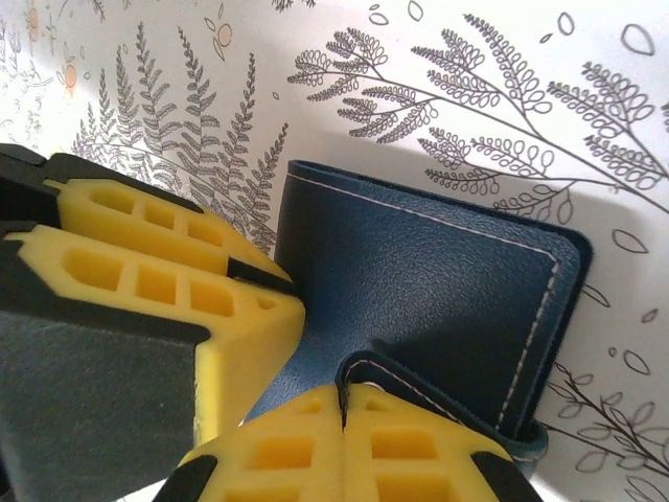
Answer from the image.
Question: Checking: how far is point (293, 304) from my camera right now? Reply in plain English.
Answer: Depth: 10.4cm.

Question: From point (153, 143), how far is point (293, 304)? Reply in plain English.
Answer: Looks like 11.2cm.

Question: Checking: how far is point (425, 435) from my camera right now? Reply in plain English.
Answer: 7.0cm or so.

